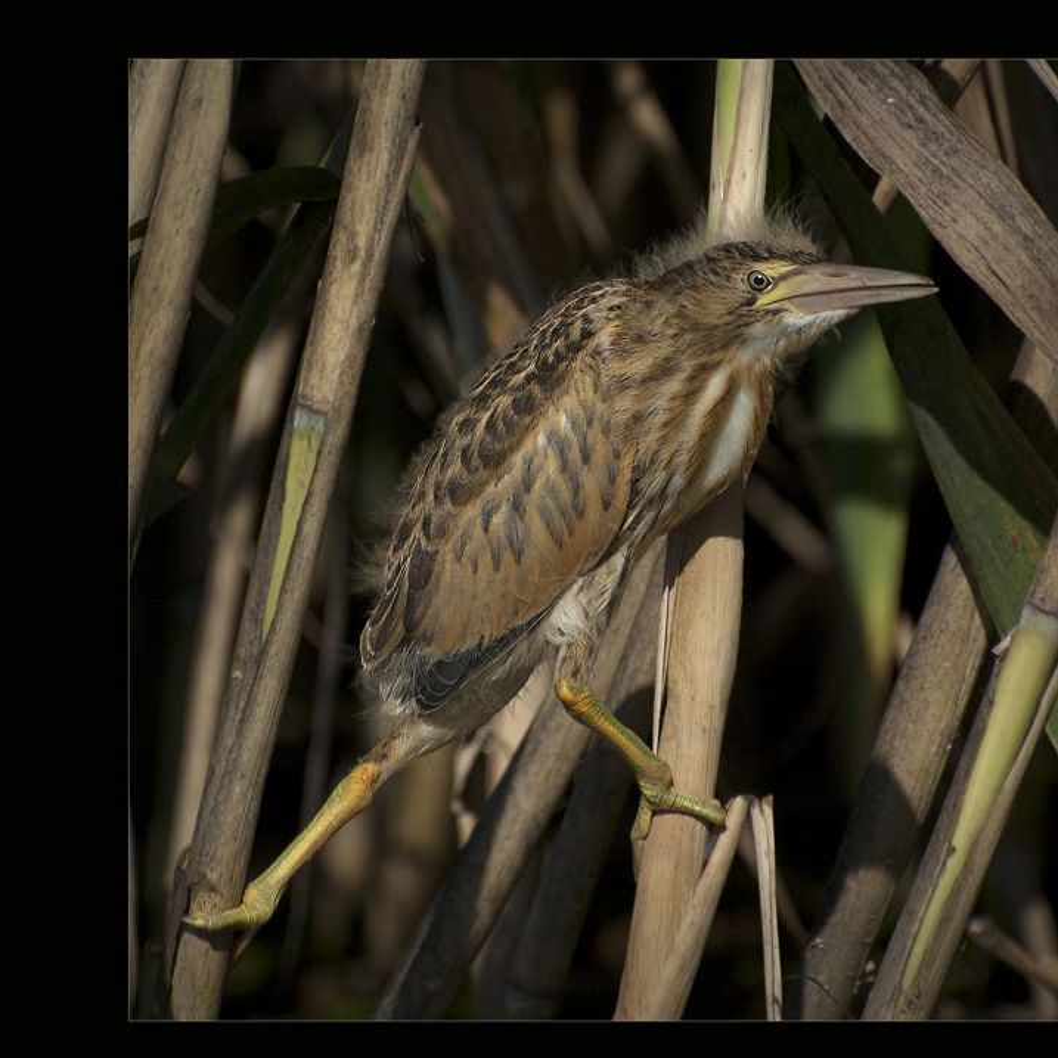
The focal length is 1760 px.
Question: Could you estimate how far the bird at (574, 498) is from the camera?
A: 1.91 meters
B: 0.50 meters
C: 0.98 meters
Answer: B

